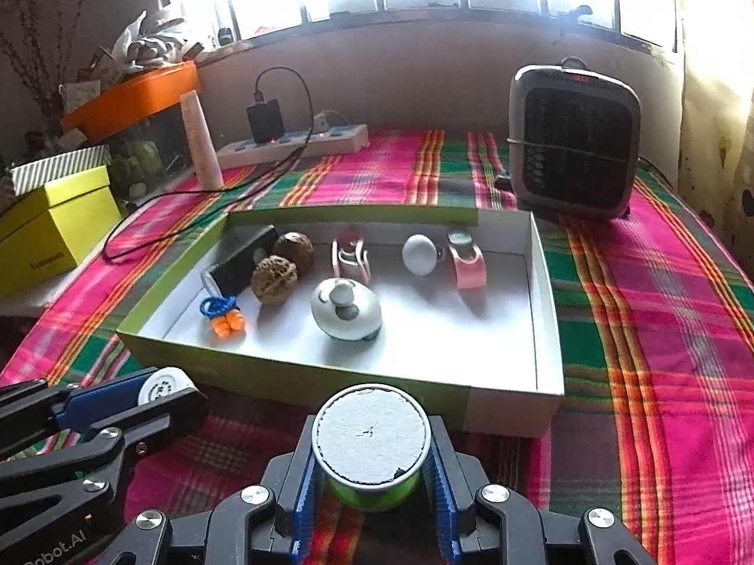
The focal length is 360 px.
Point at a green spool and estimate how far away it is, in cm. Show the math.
Location: (371, 441)
Endpoints: (313, 448), (431, 448)
Apparent size = 431 - 313 = 118 px
Actual size: about 3.3 cm
Distance from the camera = focal length * actual size / apparent size = 360 * 3.3 / 118 = 10.1 cm
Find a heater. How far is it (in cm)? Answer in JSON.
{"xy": [575, 140], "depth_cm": 22.5}
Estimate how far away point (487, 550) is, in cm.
6.5
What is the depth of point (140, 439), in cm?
10.2
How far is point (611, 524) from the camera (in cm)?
6.0
